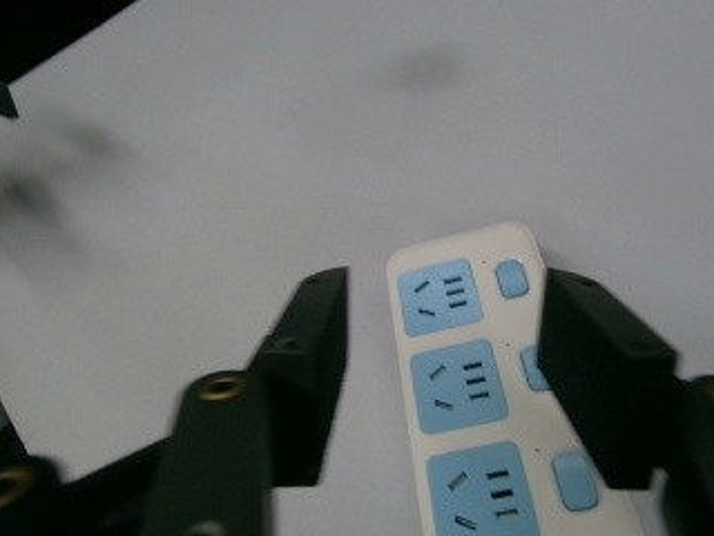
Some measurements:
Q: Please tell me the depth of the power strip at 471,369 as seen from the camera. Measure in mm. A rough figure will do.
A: 191 mm
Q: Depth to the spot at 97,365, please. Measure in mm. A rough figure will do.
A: 296 mm
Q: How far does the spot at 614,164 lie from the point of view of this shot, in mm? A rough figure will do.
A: 255 mm
